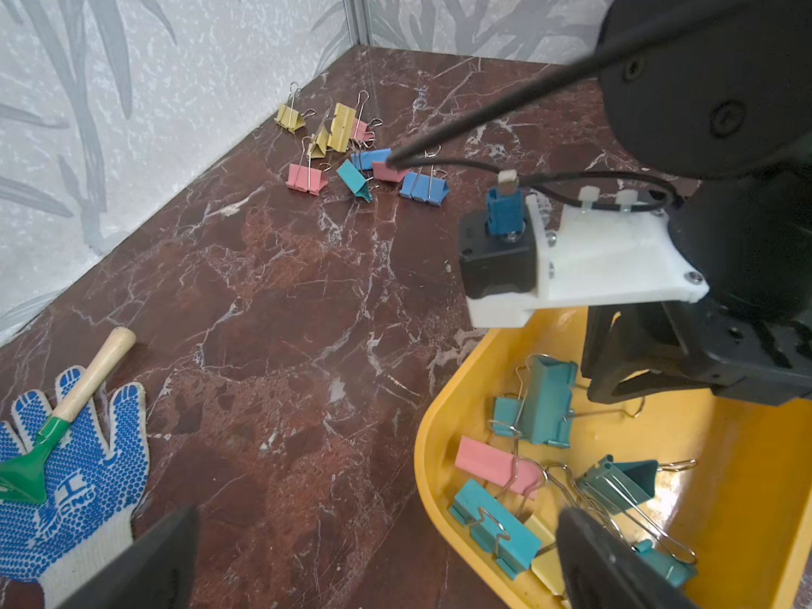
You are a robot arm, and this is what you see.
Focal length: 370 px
Q: Turn the photo upside down with a half-turn. Is the glove then to the right or left of the teal clip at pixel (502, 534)?
A: Right
Q: Which side of the teal clip needs a block so the glove can't slide sideways into it, left or right, from the camera's view?
A: Left
